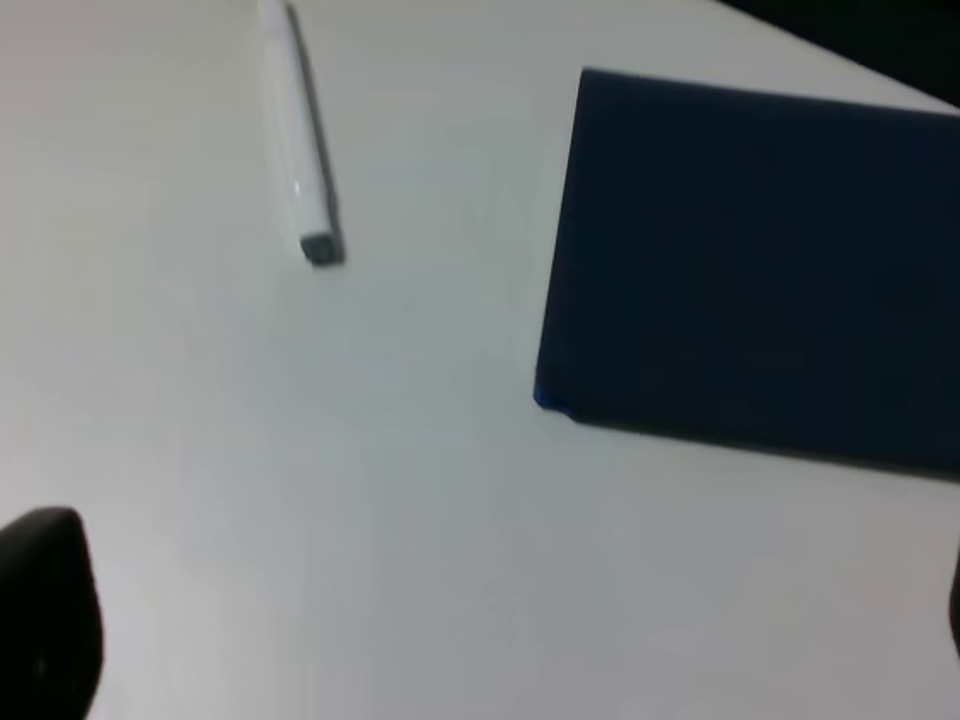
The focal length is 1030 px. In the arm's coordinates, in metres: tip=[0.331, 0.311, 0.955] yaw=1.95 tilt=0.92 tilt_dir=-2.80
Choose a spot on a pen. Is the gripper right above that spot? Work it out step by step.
Pen: pixel (297, 125)
Spot straight below the gripper: below the image
Offset right in the image ≈ -0.068 m
Offset up in the image ≈ 0.246 m
Image right, in the arm's axes = (cos(yaw), sin(yaw)) = (cos(1.95), sin(1.95)) = (-0.370, 0.929)
Image up, in the arm's axes = (-sin(yaw), cos(yaw)) = (-0.929, -0.370)
Move = offset right × image right + offset up × image up = -0.068 × (-0.370, 0.929) + 0.246 × (-0.929, -0.370) = (-0.203, -0.154) m
Target = tip + move = (0.331, 0.311) + (-0.203, -0.154) = (0.128, 0.157) m
Length of the move = √((-0.203)² + (-0.154)²) = 0.255 m
Lined up (within 0.02 m)? 0.255 ≥ 0.02, so no
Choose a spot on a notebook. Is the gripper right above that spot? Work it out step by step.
Notebook: pixel (783, 278)
Spot straight below the gripper: below the image
Offset right in the image ≈ 0.123 m
Offset up in the image ≈ 0.175 m
Image right, in the arm's axes = (cos(yaw), sin(yaw)) = (cos(1.95), sin(1.95)) = (-0.370, 0.929)
Image up, in the arm's axes = (-sin(yaw), cos(yaw)) = (-0.929, -0.370)
Move = offset right × image right + offset up × image up = 0.123 × (-0.370, 0.929) + 0.175 × (-0.929, -0.370) = (-0.208, 0.050) m
Target = tip + move = (0.331, 0.311) + (-0.208, 0.050) = (0.123, 0.361) m
Length of the move = √((-0.208)² + 0.050²) = 0.214 m
Lined up (within 0.02 m)? 0.214 ≥ 0.02, so no
